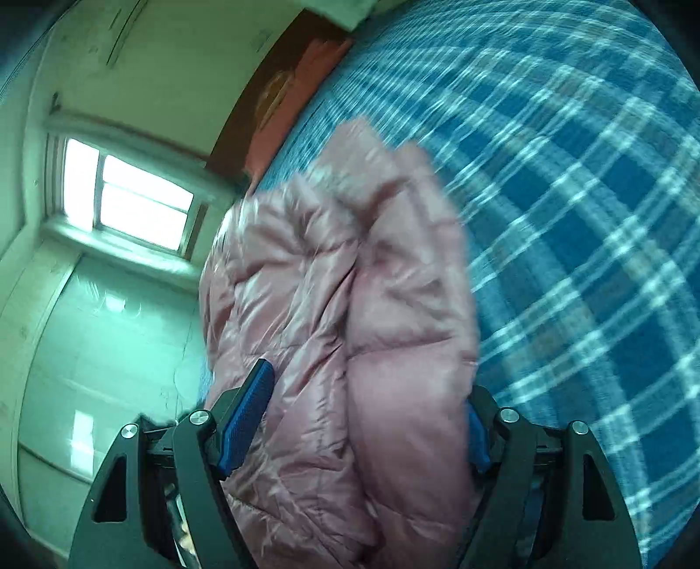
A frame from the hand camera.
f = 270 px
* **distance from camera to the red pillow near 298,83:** 38.5 inches
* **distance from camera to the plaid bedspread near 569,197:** 3.1 inches
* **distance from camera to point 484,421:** 2.9 inches
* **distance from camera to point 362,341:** 4.5 inches
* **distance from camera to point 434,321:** 4.0 inches
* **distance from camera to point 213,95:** 48.8 inches
